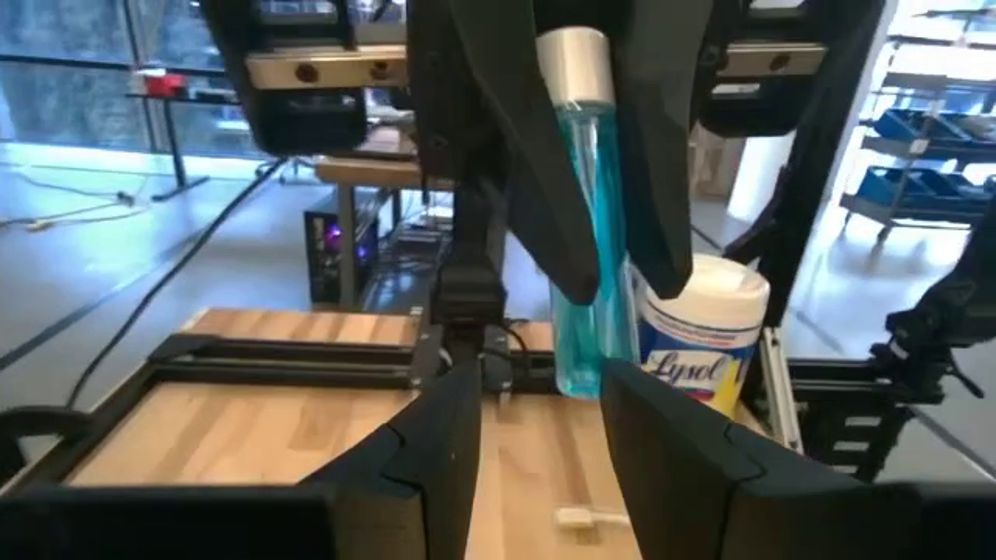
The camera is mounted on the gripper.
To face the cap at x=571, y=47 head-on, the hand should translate 7 millimeters to the right and 68 millimeters up.
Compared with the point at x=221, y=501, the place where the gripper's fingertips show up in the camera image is higher.
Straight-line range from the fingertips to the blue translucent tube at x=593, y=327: 14 millimeters.
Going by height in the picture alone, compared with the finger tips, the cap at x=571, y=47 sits higher.
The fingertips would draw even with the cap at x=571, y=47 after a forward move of 38 millimeters.
